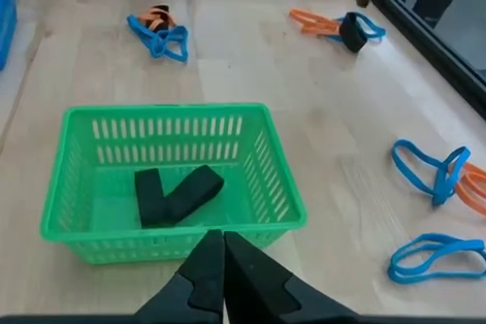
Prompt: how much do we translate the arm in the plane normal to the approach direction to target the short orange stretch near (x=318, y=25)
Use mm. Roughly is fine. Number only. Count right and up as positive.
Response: +159, +104

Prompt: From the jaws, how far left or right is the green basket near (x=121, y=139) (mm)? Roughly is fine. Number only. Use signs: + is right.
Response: -68

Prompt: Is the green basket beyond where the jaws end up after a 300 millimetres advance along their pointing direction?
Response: Nope.

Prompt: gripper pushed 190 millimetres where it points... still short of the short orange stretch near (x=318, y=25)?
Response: Yep.

